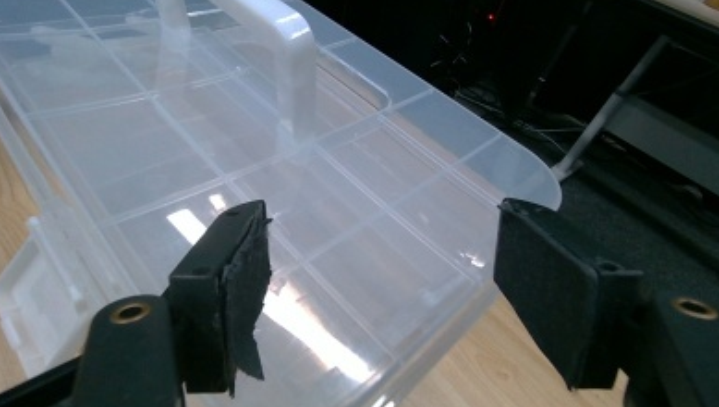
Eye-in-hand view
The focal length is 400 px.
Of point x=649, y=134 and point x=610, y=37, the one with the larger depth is point x=610, y=37.
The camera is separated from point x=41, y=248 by 0.2 m.
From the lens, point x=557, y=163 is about 1.7 m away.
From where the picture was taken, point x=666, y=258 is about 1.4 m away.
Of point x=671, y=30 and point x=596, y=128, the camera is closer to point x=671, y=30.
